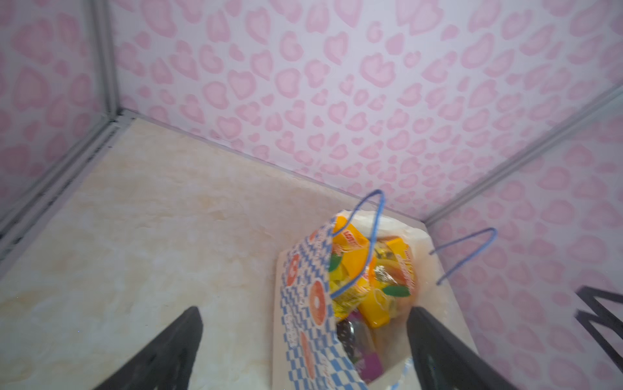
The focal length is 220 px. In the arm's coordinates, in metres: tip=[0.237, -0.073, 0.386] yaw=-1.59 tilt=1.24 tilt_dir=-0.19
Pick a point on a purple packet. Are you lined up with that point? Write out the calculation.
Purple packet: at (371, 365)
Going straight down, the gripper lands at: (191, 383)
Gap right in the picture ≈ 0.232 m
Gap up in the picture ≈ 0.015 m
Picture right, in the arm's axes = (cos(yaw), sin(yaw)) = (cos(-1.59), sin(-1.59)) = (-0.019, -1.000)
Picture up, in the arm's axes = (-sin(yaw), cos(yaw)) = (1.000, -0.019)
Move = gap right * picture right + gap up * picture up = 0.232 * (-0.019, -1.000) + 0.015 * (1.000, -0.019) = (0.011, -0.232) m
Goal = tip + move = (0.237, -0.073) + (0.011, -0.232) = (0.248, -0.305) m
Length of the move = sqrt(0.011^2 + (-0.232)^2) = 0.232 m
Lined up (within 0.02 m)? 0.232 >= 0.02, so no
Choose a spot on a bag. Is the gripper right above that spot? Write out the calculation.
Bag: at (303, 277)
Going straight down, the gripper lands at: (191, 383)
Gap right in the picture ≈ 0.095 m
Gap up in the picture ≈ 0.103 m
Picture right, in the arm's axes = (cos(yaw), sin(yaw)) = (cos(-1.59), sin(-1.59)) = (-0.019, -1.000)
Picture up, in the arm's axes = (-sin(yaw), cos(yaw)) = (1.000, -0.019)
Move = gap right * picture right + gap up * picture up = 0.095 * (-0.019, -1.000) + 0.103 * (1.000, -0.019) = (0.101, -0.097) m
Goal = tip + move = (0.237, -0.073) + (0.101, -0.097) = (0.338, -0.170) m
Length of the move = sqrt(0.101^2 + (-0.097)^2) = 0.140 m
Lined up (within 0.02 m)? 0.140 >= 0.02, so no
